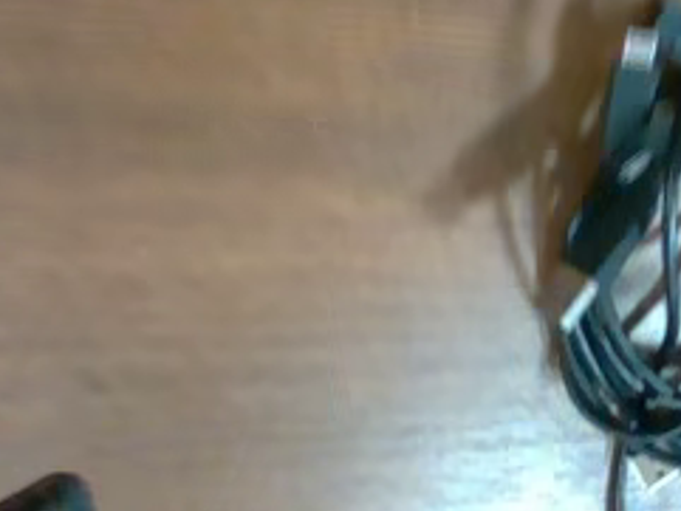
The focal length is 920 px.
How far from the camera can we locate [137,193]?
0.723ft

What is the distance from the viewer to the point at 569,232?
237 mm

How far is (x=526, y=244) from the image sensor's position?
0.242 meters

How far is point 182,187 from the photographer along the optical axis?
0.727 feet

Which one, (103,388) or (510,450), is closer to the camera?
(103,388)

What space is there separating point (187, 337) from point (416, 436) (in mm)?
69

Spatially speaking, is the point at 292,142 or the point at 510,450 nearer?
the point at 292,142

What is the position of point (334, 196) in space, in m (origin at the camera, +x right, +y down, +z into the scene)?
(-0.001, -0.015, 0.228)

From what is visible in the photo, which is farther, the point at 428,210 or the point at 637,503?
the point at 637,503

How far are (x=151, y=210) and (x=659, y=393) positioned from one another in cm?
14.5

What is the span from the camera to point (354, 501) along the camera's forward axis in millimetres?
262

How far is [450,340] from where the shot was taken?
0.248 m

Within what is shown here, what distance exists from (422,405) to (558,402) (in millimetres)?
41

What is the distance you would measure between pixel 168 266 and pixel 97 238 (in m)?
0.017

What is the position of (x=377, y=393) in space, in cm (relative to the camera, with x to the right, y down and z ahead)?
(1.1, 3.7, 25.1)

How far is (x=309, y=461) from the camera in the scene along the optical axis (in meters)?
0.255

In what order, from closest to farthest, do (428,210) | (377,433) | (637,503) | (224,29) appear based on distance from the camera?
(224,29)
(428,210)
(377,433)
(637,503)

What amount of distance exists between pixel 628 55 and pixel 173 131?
0.366 feet

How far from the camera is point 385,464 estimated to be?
25.9 centimetres

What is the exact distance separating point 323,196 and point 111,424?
0.252ft

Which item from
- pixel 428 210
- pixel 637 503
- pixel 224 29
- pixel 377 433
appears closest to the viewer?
pixel 224 29

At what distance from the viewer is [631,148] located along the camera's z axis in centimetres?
22.5

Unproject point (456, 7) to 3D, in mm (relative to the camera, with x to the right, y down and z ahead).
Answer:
(28, -59, 215)
